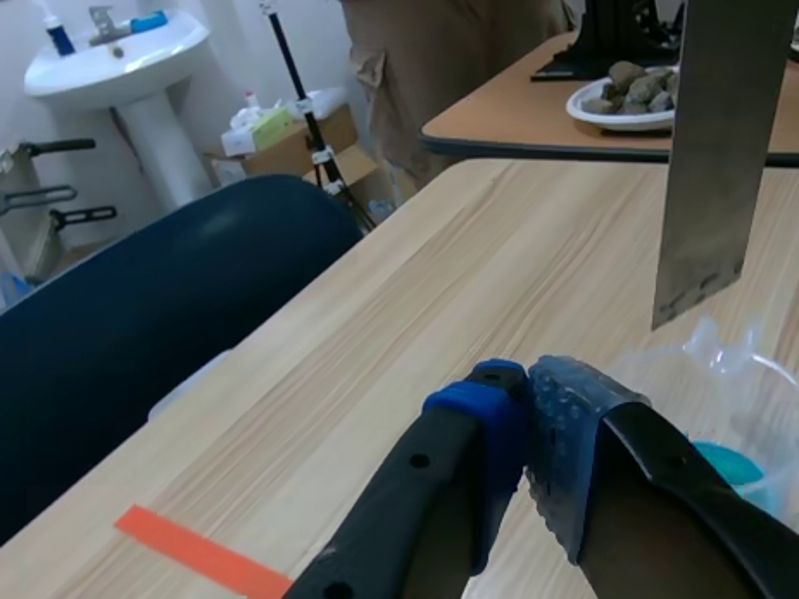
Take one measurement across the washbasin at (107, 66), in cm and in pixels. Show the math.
Physical size ≈ 53.3 cm
Endpoints: (24, 86), (205, 44)
Size in the image = √((205 - 24)² + (86 - 44)²) = 186 px
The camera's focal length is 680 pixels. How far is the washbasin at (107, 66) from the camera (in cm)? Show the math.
Depth = focal length × physical size / size in the image = 680 × 53.3 / 186 = 194.9 cm
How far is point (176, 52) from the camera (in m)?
2.081
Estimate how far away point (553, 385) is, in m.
0.094
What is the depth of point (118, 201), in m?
2.379
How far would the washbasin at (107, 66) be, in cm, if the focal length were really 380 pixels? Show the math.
Depth = focal length × physical size / size in the image = 380 × 53.3 / 186 = 108.9 cm
